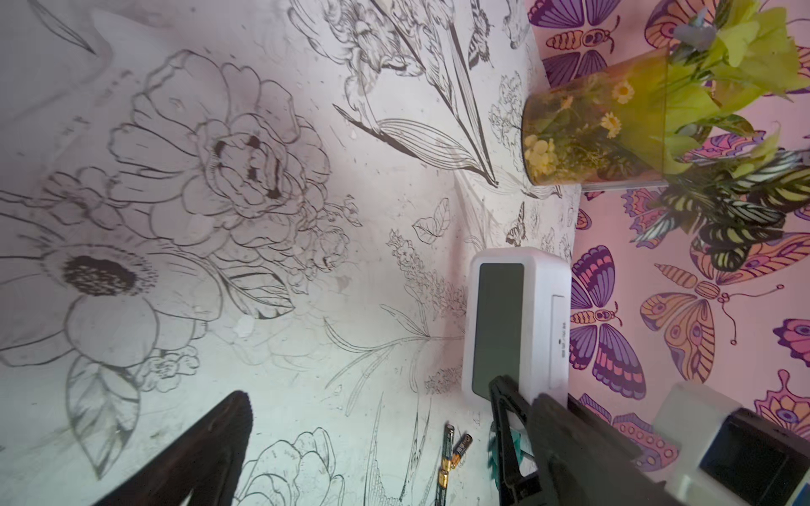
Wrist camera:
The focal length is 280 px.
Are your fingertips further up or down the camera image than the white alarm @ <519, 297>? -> down
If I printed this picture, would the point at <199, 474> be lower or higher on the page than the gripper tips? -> lower
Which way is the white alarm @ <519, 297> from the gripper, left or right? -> right
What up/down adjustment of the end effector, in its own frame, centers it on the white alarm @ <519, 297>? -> 48 mm down
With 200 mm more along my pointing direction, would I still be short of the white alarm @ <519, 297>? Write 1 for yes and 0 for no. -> 0
